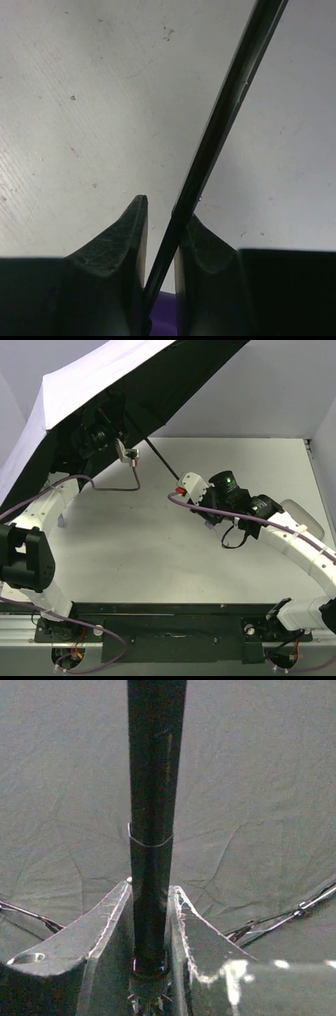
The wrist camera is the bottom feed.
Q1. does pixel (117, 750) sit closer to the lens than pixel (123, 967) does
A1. Nope.

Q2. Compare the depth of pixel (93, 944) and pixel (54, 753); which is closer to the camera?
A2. pixel (93, 944)

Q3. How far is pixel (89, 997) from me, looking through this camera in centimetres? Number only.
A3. 6.4

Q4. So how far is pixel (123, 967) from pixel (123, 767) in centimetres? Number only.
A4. 22.3

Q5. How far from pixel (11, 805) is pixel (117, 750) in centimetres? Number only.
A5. 9.9

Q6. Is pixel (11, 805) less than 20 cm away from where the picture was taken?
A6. Nope.

